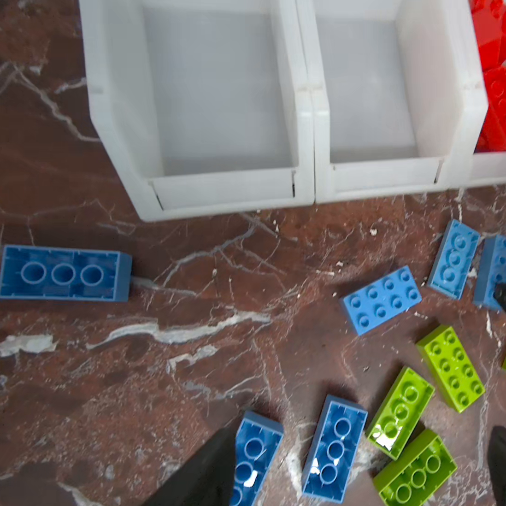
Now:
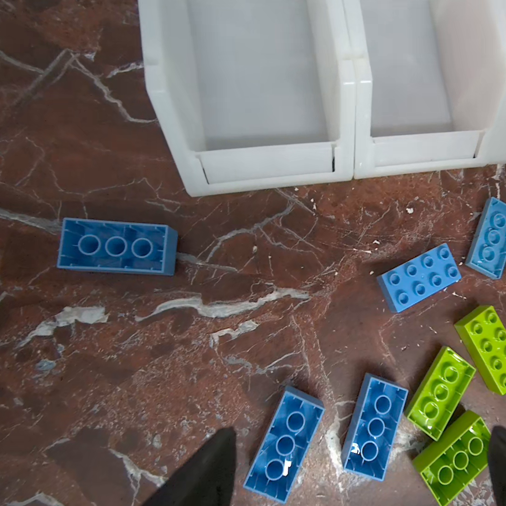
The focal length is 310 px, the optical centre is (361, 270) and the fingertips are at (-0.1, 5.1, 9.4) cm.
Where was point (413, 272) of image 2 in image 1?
[374, 295]
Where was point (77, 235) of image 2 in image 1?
[20, 262]
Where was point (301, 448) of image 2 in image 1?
[260, 473]
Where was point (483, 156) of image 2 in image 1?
[443, 181]
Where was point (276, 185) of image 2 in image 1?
[235, 209]
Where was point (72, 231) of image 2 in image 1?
[14, 258]
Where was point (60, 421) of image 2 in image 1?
[2, 456]
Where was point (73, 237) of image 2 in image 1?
[16, 264]
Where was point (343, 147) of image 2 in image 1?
[302, 174]
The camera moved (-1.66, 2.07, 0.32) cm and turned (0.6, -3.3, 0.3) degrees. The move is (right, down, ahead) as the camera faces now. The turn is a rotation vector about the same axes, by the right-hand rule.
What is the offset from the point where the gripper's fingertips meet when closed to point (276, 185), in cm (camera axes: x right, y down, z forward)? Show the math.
Same point in image 1: (235, 209)
Lens distortion: small
With the camera's turn undone = (235, 209) rotated by (-0.6, 3.3, -0.3) degrees = (255, 214)
Shift in y = 214 - 185 = 29 px
Pixels from centre = 214 - 270 = -56 px
Depth = (focal length * move down - pixels from centre * move ahead) / shift = (310 * 2.07 - (-56) * 0.32) / 29 = (641.7 - (-17.92)) / 29 = 659.62 / 29 = 22.7 cm
Right of the camera ≈ -6.3 cm
Down from the camera ≈ -5.9 cm
From the fingertips = (right, down, depth) - fingertips = (-6.3, -5.9, 22.7) - (-0.1, 5.1, 9.4) = (-6.2, -11.0, 13.3) cm
Between the fingers? no
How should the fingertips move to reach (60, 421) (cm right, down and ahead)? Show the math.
Same point in image 1: (2, 456)
Lens distortion: small, but non-square pixels can throw off triangulation
Estimated depth ≈ 21.3 cm
Right of the camera ≈ -20.8 cm
Down from the camera ≈ 9.8 cm
From the fingertips = (right, down, depth) - fingertips = (-20.8, 9.8, 21.3) - (-0.1, 5.1, 9.4) = (-20.7, 4.7, 11.9) cm
Between the fingers? no
